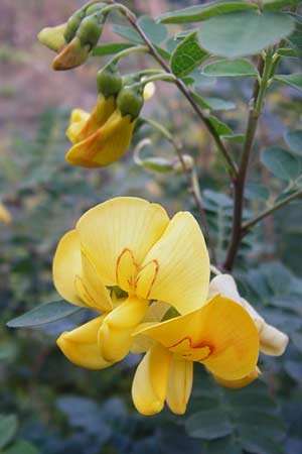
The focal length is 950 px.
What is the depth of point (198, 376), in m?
0.21
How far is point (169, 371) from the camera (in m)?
0.16
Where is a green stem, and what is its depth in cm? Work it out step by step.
Position in the image: (246, 154)
Opposite edges: (228, 269), (270, 49)
Size in pixels = sqrt((270 - 228)^2 + (269 - 49)^2) = 224 px
True size: about 4.2 cm
Depth = focal length * true size / size in pixels = 950 * 4.2 / 224 = 17.8 cm
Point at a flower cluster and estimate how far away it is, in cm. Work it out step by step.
Position in the image: (156, 303)
Opposite edges: (76, 228), (247, 383)
Size in pixels = sqrt((247 - 76)^2 + (383 - 228)^2) = 231 px
True size: about 3.8 cm
Depth = focal length * true size / size in pixels = 950 * 3.8 / 231 = 15.6 cm
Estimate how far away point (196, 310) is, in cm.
15.0
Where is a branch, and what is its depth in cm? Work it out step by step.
Position in the image: (185, 93)
Opposite edges: (113, 2), (236, 174)
Size in pixels = sqrt((236 - 113)^2 + (174 - 2)^2) = 211 px
True size: about 4.1 cm
Depth = focal length * true size / size in pixels = 950 * 4.1 / 211 = 18.5 cm
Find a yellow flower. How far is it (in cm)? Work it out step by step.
Position in the image: (130, 267)
Opposite edges: (61, 348), (180, 213)
Size in pixels = sqrt((180 - 61)^2 + (348 - 213)^2) = 180 px
True size: about 3.0 cm
Depth = focal length * true size / size in pixels = 950 * 3.0 / 180 = 15.8 cm
